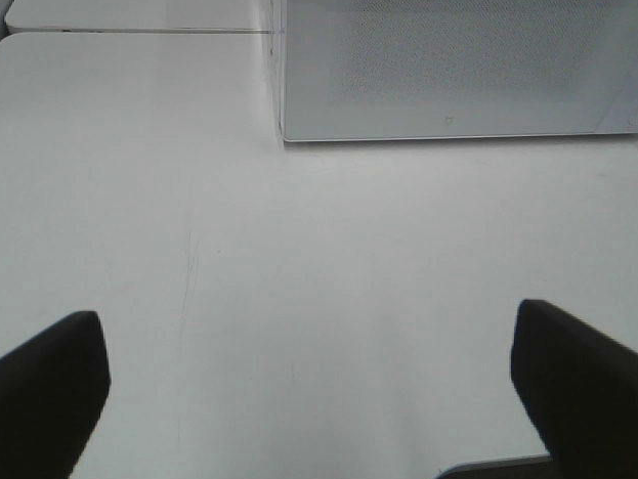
Prompt: depth from camera for the spot at pixel (94, 384)
Response: Estimated at 115 mm.

Prompt: Tell me which of the spot at pixel (371, 470) and the spot at pixel (457, 80) sits nearer to the lens.
Response: It looks like the spot at pixel (371, 470) is nearer.

Prompt: Tell me the distance between the spot at pixel (330, 231) and the spot at pixel (451, 451).
Response: About 215 mm.

Prompt: Quick check: how far is the spot at pixel (457, 80) from the spot at pixel (382, 259)?
Response: ~203 mm

Prompt: Can you tell how far the spot at pixel (451, 451) is from the camera?
Response: 363 mm or so.

Prompt: Can you tell if the spot at pixel (335, 304) is more than 800 mm away from the camera? (yes/no)
Response: No

Prompt: how far away is the spot at pixel (335, 304) from the spot at pixel (94, 384)
Response: About 327 mm, straight-line.

Prompt: What's the range from the camera to the spot at pixel (382, 259)?
Response: Estimated at 469 mm.

